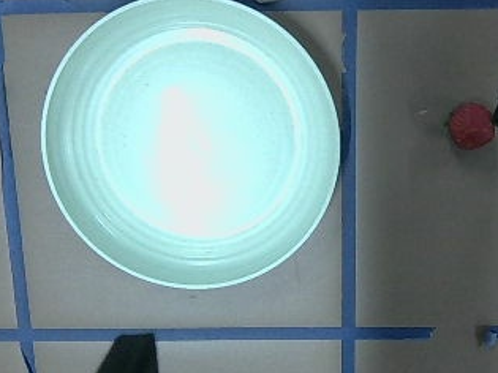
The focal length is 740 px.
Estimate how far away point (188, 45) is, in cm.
48.5
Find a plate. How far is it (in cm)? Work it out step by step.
Pixel: (192, 139)
Edges: (41, 141), (339, 141)
Span in the image = 339 - 41 = 298 px
Physical span ≈ 19.5 cm
Depth = focal length × physical span / span in the image = 740 × 19.5 / 298 = 48.4 cm
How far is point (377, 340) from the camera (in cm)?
53.9
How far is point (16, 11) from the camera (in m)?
0.487
